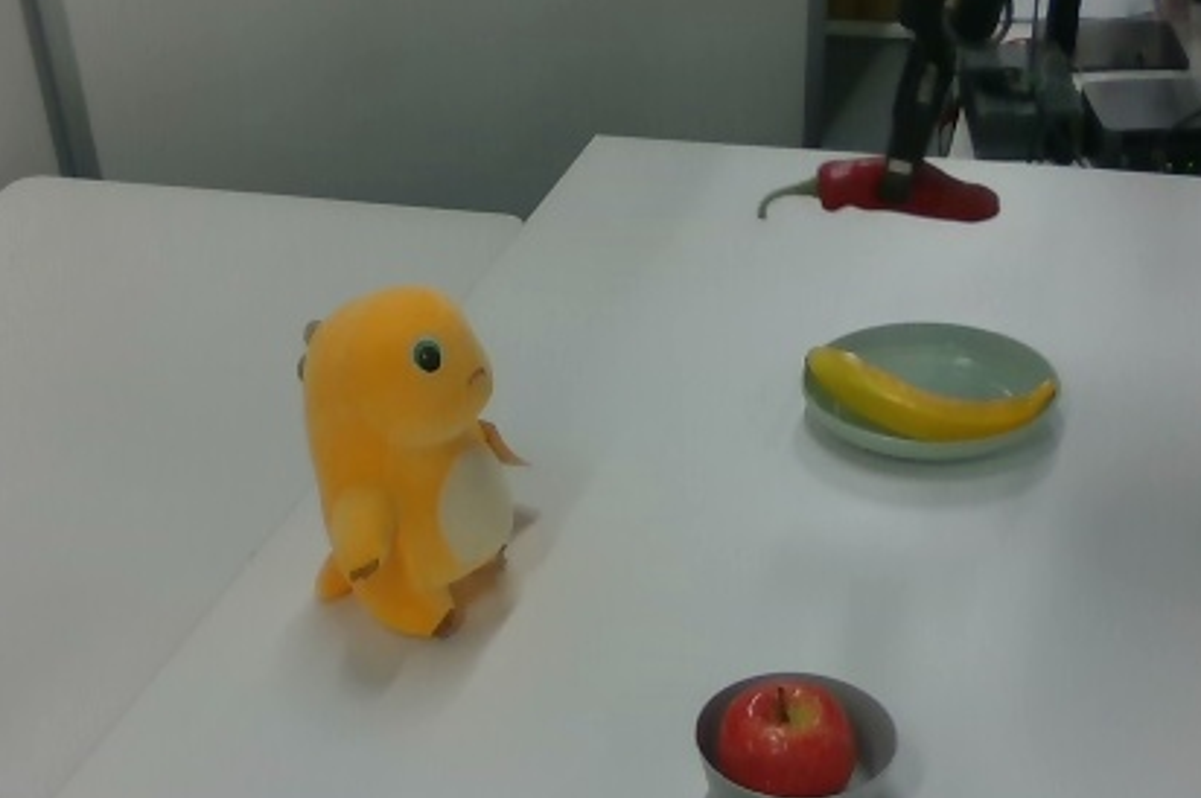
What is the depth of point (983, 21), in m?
1.23
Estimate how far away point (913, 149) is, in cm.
128.6
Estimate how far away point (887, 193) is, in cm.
132.9
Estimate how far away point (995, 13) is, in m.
1.23
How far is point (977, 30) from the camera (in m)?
1.24
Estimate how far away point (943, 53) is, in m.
1.25
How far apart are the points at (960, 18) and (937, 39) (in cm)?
2.0
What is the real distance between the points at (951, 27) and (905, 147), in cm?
8.9
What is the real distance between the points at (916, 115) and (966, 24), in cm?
6.7
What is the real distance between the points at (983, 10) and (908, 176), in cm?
13.2
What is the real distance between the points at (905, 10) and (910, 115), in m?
0.07
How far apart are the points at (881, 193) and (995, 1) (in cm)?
16.3
